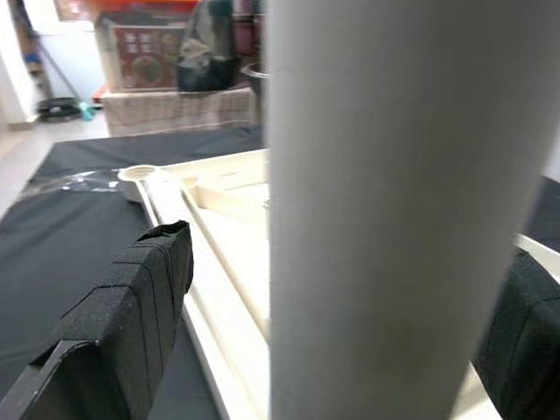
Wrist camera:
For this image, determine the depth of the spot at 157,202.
~17.3 in.
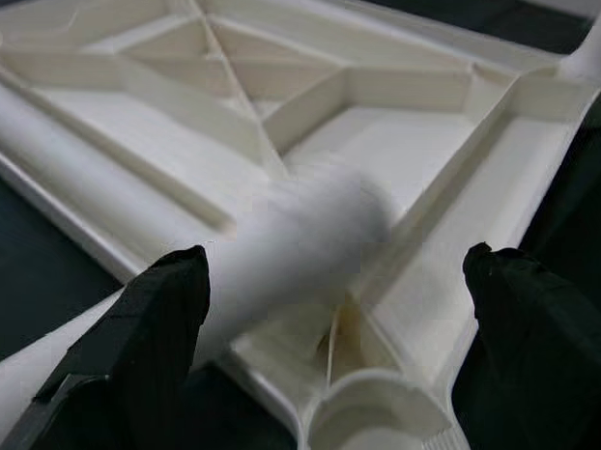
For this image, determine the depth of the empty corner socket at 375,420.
~5.9 in.
